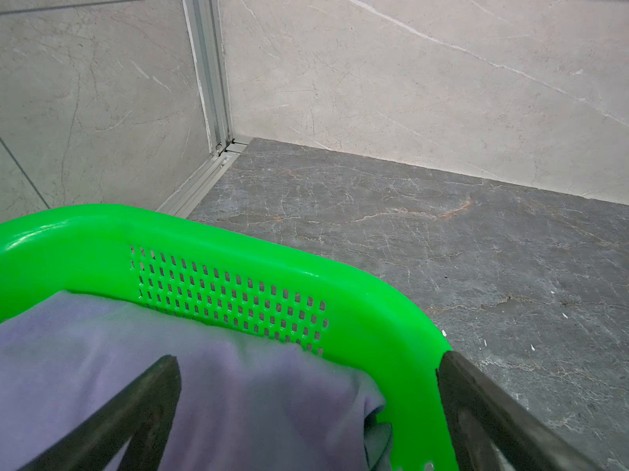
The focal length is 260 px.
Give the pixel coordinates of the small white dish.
This photo doesn't show any small white dish.

